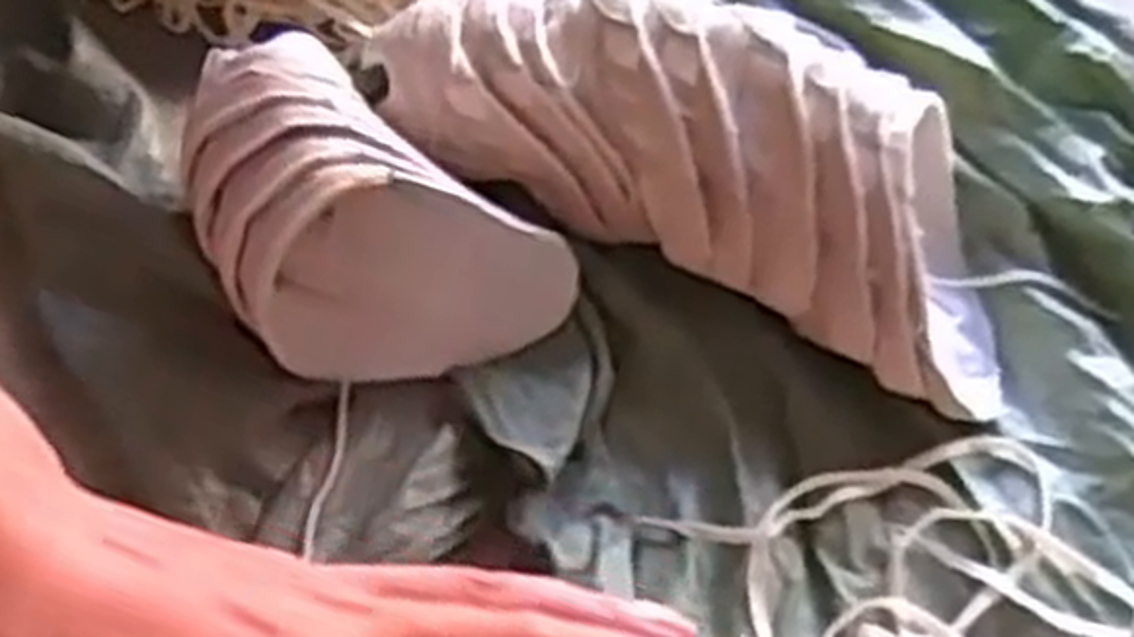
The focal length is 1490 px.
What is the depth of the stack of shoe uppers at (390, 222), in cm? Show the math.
Opposite edges: (210, 52), (553, 333)
True span ≈ 29.2 cm
Span in pixels = sqrt((553 - 210)^2 + (333 - 52)^2) = 443 px
Depth = focal length * true span / span in pixels = 1490 * 29.2 / 443 = 98.2 cm
